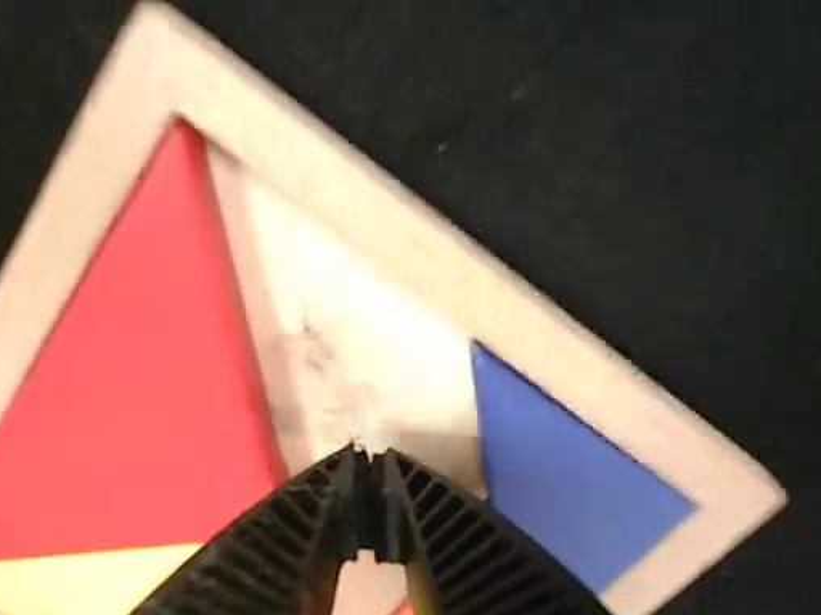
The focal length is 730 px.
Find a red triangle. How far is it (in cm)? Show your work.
Location: (130, 442)
Opposite edges: (49, 339), (282, 472)
Span in the image = √((282 − 49)² + (472 − 339)²) = 268 px
Physical span ≈ 4.2 cm
Distance = focal length × physical span / span in the image = 730 × 4.2 / 268 = 11.4 cm
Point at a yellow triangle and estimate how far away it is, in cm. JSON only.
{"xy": [69, 598], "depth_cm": 13.8}
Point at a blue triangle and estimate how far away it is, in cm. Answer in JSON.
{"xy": [563, 482], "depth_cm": 12.4}
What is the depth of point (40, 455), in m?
0.123
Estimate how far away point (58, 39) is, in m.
0.099
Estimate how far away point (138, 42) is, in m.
0.096
